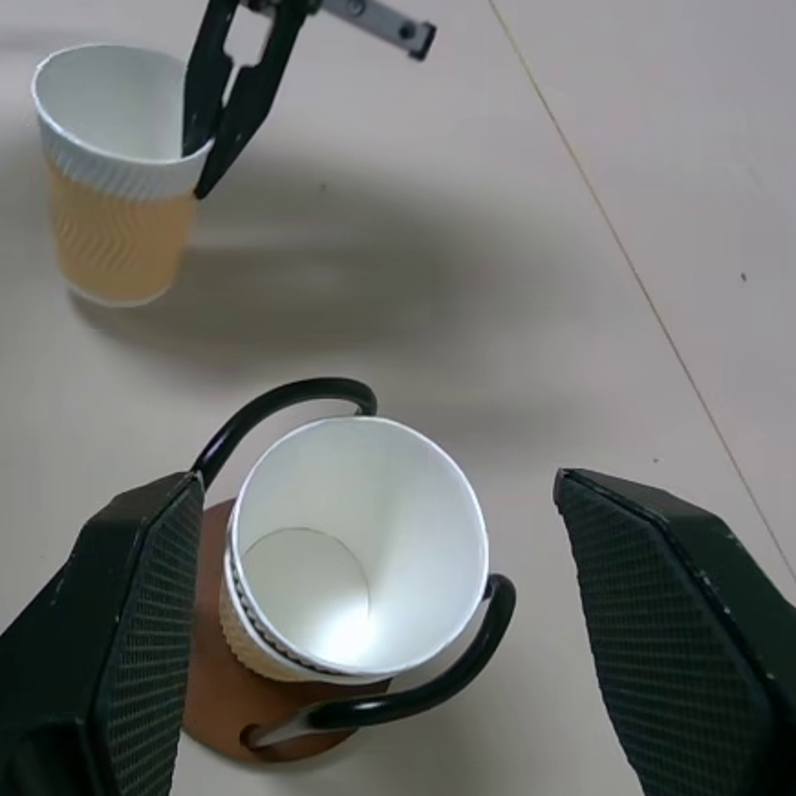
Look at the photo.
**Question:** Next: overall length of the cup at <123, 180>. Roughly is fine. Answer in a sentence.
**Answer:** It's 4 inches long.

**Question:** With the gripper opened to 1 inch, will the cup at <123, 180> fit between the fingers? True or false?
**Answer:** false

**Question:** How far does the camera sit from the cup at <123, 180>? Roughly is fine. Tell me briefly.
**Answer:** About 10 inches.

